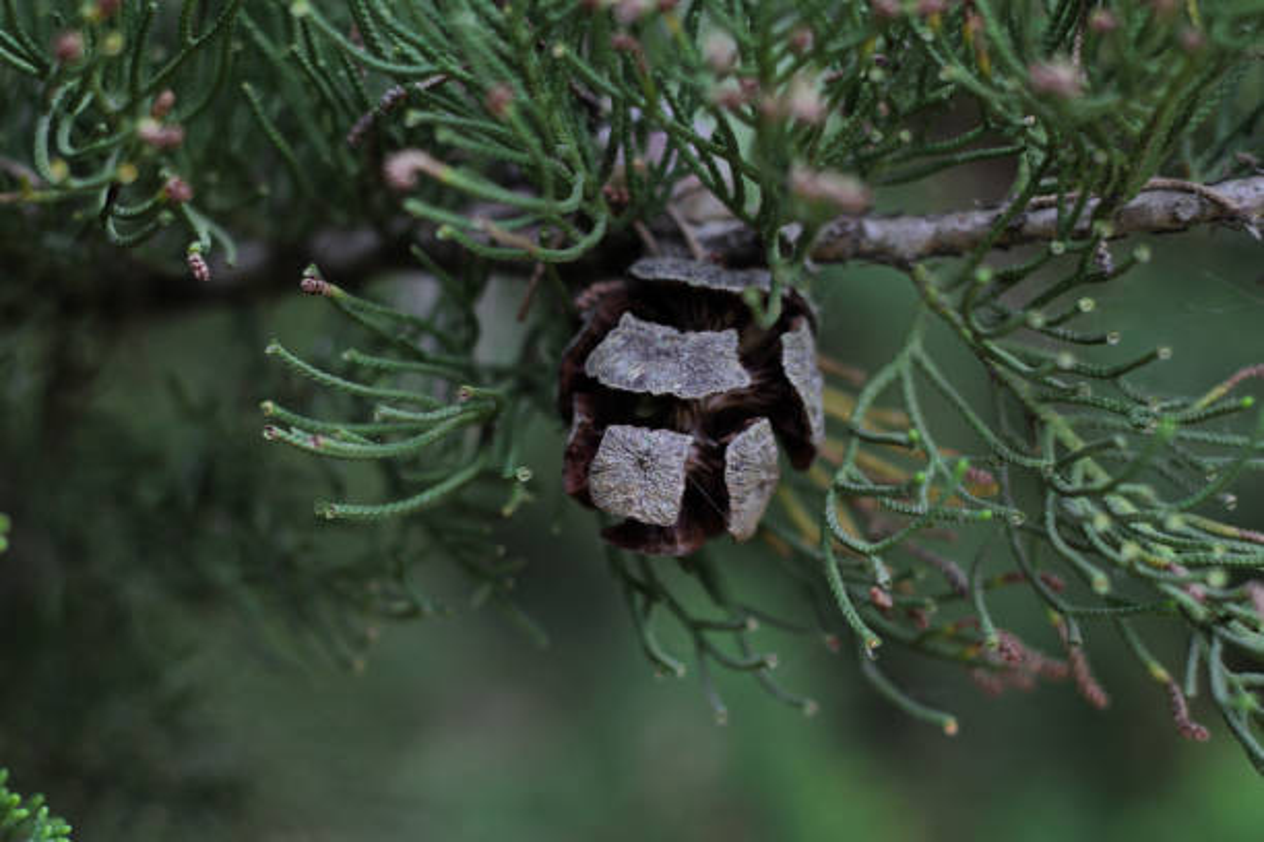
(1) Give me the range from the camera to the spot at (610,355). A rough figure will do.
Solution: 15 cm
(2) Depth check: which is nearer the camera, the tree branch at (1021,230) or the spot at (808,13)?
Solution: the spot at (808,13)
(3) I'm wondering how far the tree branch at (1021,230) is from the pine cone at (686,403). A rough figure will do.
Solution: 4 cm
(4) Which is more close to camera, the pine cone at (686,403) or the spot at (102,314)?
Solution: the pine cone at (686,403)
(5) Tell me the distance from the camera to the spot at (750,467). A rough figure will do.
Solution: 15 cm
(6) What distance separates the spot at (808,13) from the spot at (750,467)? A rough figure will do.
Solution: 4 cm
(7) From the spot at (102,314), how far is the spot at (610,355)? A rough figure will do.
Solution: 9 cm
